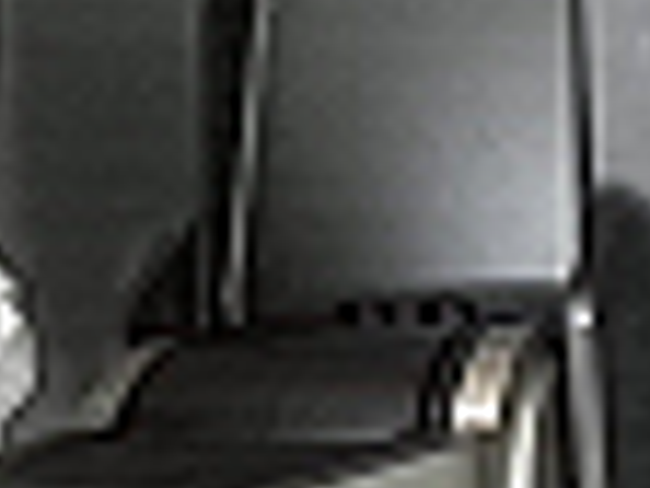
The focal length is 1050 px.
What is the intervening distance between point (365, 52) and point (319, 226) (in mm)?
85

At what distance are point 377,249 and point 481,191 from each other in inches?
2.14

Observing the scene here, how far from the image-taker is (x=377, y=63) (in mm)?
489

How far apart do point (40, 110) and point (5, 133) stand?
0.022 meters

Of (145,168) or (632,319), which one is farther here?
(145,168)

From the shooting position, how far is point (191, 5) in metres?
0.512

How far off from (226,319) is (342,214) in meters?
0.069

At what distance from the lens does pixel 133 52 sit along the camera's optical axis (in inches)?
20.57

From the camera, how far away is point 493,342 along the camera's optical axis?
0.343m

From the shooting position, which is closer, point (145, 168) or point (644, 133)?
point (644, 133)

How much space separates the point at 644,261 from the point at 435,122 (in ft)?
0.424

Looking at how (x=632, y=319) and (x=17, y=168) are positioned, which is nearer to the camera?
(x=632, y=319)

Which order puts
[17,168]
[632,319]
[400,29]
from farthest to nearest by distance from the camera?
1. [17,168]
2. [400,29]
3. [632,319]

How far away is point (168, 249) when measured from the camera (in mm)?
501

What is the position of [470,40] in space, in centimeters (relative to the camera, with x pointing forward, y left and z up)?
(46.7, -6.5, 9.2)

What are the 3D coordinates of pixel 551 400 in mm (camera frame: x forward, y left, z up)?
(340, -74, -52)

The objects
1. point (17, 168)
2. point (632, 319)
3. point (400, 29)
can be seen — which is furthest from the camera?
point (17, 168)

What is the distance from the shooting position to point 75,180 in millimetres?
528

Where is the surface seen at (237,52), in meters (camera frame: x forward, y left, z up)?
(0.512, 0.039, 0.091)

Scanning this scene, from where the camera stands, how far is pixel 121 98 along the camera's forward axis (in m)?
0.521

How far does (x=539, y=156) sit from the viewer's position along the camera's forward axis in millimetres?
438

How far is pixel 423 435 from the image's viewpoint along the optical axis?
0.322m

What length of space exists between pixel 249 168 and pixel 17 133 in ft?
0.400
